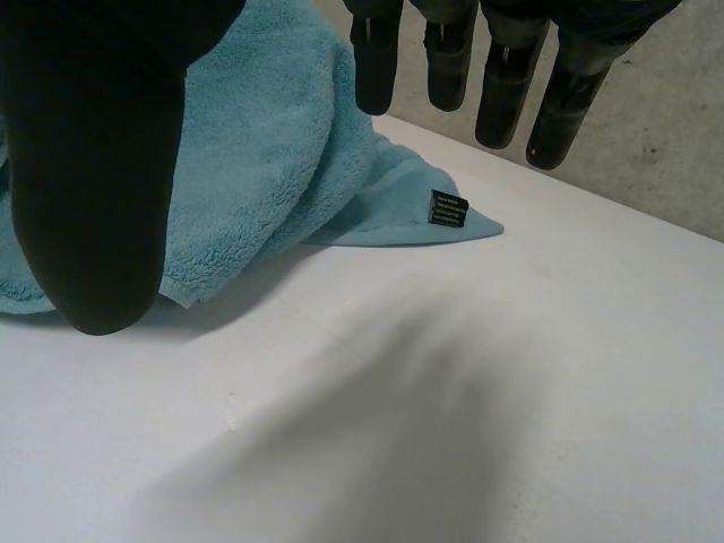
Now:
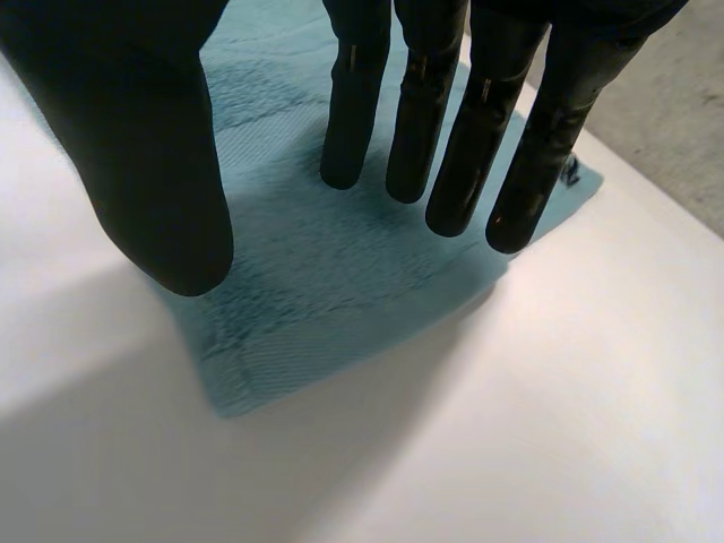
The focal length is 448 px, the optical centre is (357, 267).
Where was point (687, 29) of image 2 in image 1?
out of view
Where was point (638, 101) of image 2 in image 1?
out of view
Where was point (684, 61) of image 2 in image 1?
out of view
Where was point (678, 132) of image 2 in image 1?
out of view
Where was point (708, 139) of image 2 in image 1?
out of view
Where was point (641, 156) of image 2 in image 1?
out of view
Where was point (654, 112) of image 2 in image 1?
out of view
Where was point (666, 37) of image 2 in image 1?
out of view
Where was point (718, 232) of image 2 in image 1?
out of view
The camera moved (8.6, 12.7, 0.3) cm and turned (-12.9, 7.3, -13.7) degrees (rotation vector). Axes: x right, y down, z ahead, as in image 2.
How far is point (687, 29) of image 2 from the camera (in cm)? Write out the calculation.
In image 1: out of view, so can't triangulate
Depth by eye ≈ 51.2 cm
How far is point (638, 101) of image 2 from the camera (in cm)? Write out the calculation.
In image 1: out of view, so can't triangulate
Depth by eye ≈ 56.1 cm
